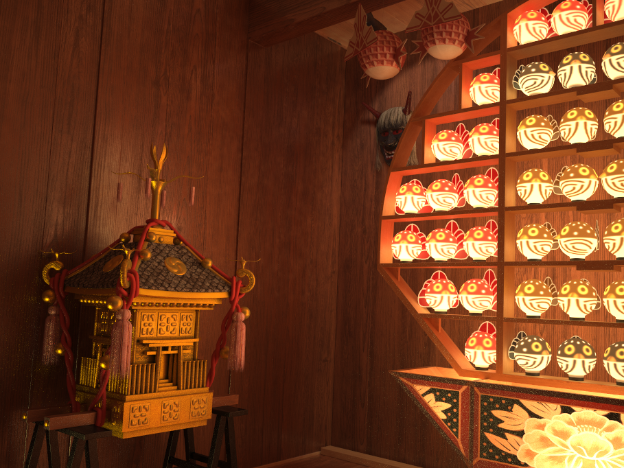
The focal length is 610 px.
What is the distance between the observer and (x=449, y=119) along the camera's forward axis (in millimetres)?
2671

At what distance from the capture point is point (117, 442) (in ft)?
8.73

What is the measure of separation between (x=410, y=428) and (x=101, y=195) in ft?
6.56

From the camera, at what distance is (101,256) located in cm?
245

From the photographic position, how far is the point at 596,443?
1939 mm

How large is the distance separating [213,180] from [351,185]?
3.28 ft

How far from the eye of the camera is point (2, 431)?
2.33 metres

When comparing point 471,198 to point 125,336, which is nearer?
point 125,336

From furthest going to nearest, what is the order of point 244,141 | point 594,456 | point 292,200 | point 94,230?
1. point 292,200
2. point 244,141
3. point 94,230
4. point 594,456

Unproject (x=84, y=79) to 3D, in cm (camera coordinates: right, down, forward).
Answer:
(-95, -65, 263)

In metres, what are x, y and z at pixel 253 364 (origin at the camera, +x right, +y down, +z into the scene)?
(-0.31, 0.69, 3.24)

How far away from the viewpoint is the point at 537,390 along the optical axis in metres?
2.09

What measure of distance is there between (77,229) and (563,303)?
6.41ft

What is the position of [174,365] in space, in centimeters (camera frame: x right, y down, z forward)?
(-52, 50, 235)

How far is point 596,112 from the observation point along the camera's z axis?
279cm

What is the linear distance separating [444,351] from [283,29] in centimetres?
181

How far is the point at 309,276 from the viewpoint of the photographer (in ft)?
11.7

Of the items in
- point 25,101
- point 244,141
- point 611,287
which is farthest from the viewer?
point 244,141

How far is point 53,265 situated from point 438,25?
69.6 inches

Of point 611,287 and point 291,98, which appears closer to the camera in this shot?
point 611,287

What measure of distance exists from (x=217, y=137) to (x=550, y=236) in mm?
1705

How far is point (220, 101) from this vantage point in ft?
10.4
